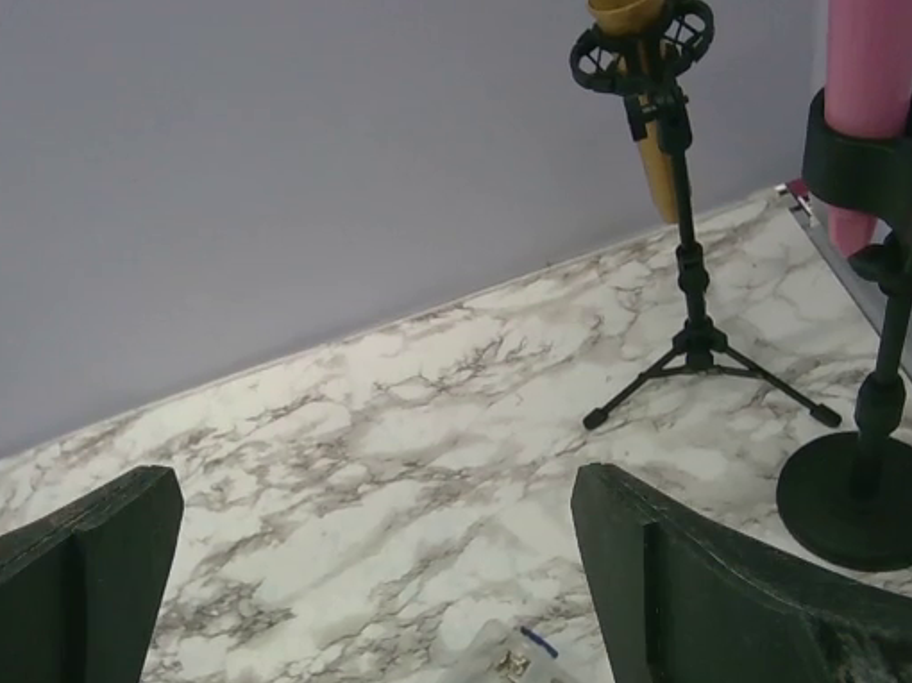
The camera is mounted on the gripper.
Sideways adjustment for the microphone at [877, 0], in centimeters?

18.8 cm to the right

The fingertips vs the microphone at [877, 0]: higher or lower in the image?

lower

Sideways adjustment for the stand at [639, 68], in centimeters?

16.8 cm to the right

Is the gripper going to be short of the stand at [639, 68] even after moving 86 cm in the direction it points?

no

